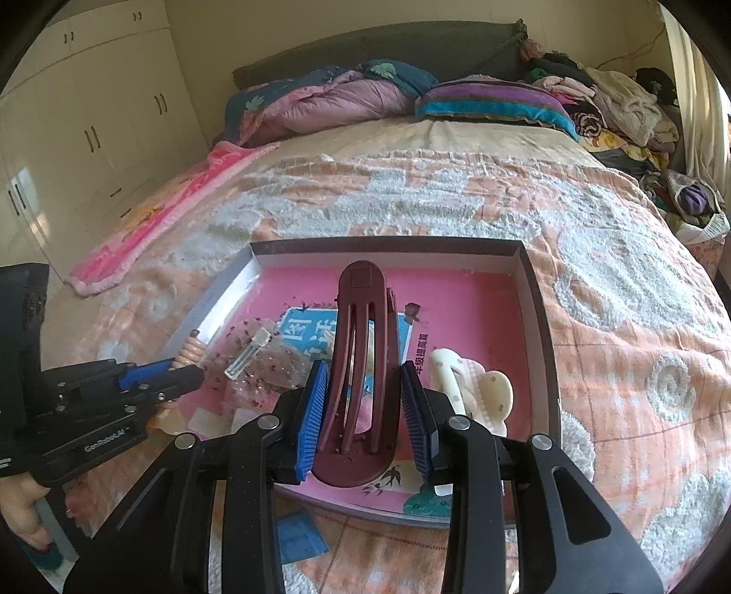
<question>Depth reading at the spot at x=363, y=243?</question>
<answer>278 millimeters</answer>
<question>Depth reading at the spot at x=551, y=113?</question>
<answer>670 millimeters</answer>
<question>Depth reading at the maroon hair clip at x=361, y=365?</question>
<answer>118 millimeters</answer>
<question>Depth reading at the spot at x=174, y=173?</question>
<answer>1976 millimeters</answer>
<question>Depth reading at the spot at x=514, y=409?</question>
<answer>156 millimeters</answer>
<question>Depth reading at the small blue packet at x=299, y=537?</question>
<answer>107 millimeters</answer>
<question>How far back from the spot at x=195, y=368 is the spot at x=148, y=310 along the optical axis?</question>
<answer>159 millimeters</answer>
